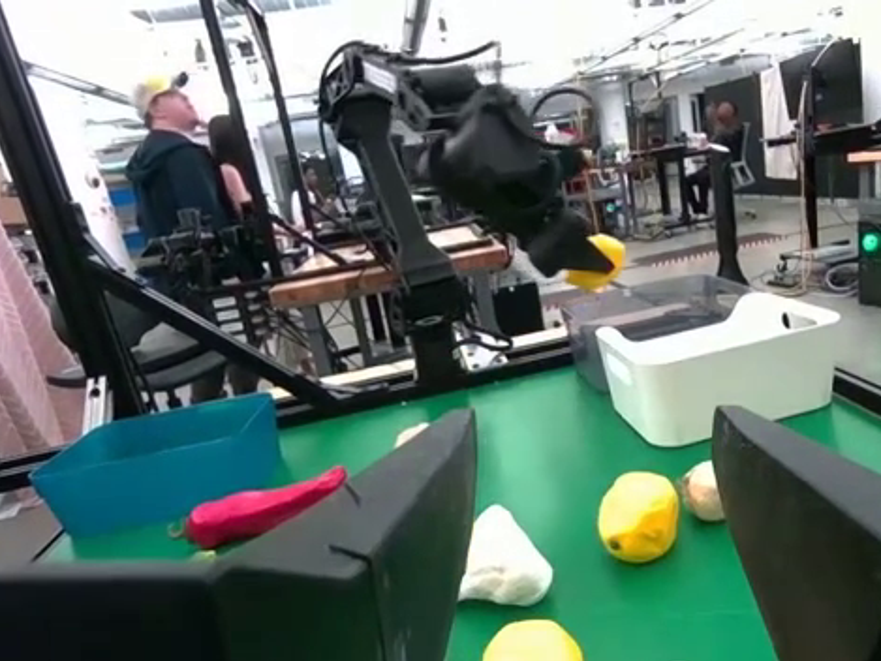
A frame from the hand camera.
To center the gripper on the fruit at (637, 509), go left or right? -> Right.
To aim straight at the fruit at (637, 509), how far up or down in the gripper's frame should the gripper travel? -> 18.3 centimeters down.
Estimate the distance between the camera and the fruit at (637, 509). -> 38.4 centimeters.
